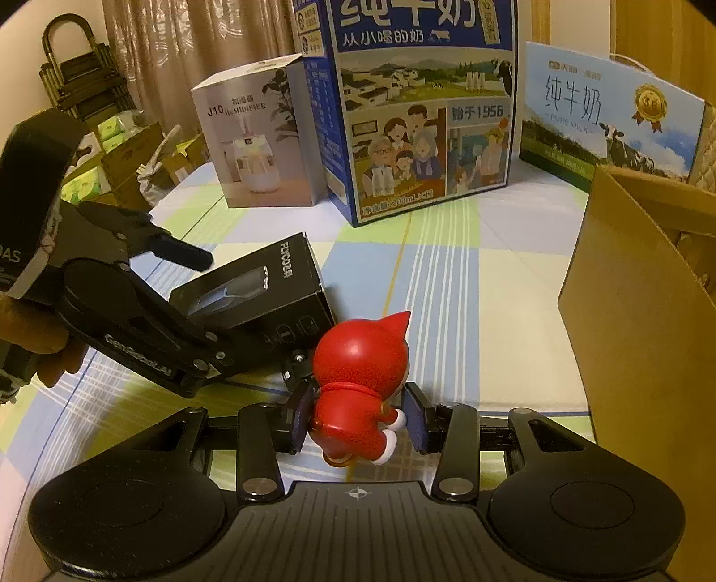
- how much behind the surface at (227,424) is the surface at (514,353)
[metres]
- 0.138 meters
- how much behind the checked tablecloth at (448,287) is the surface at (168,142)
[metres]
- 0.622 meters
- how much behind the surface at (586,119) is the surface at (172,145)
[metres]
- 0.603 meters
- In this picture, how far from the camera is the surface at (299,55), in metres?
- 0.296 meters
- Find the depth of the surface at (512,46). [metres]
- 0.253 meters
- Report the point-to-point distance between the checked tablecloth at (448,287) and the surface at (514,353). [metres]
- 0.083 meters
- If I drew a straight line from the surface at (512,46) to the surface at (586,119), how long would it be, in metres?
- 0.149 meters
